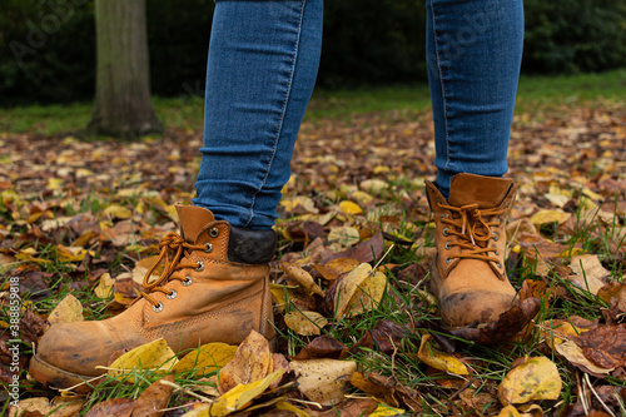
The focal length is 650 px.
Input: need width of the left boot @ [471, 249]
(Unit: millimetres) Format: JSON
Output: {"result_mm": 88}
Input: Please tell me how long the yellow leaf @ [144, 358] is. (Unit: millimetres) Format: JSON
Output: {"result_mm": 74}
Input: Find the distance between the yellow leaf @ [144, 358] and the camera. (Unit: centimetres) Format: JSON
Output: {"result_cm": 71.5}
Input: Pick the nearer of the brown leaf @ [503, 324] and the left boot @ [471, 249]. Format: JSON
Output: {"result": "brown leaf"}
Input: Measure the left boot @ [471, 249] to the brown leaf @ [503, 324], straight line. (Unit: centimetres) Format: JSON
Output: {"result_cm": 15.5}
